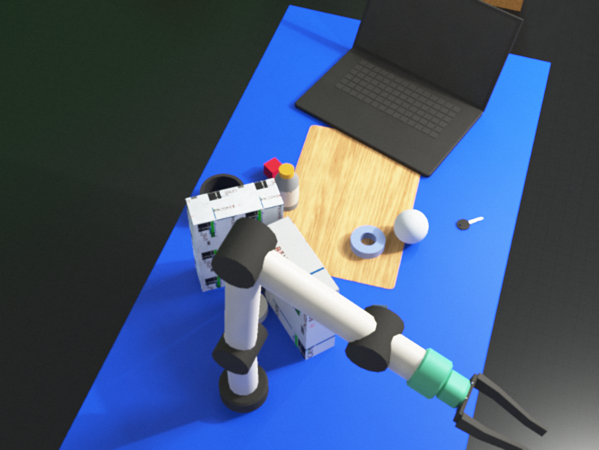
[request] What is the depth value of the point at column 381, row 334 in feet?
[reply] 4.0
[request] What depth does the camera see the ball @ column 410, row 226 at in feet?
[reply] 5.4
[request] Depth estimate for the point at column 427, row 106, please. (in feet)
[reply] 6.3
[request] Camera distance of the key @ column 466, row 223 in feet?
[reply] 5.7
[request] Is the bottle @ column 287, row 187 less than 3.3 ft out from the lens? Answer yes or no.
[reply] No.
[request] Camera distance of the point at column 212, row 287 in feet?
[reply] 5.3
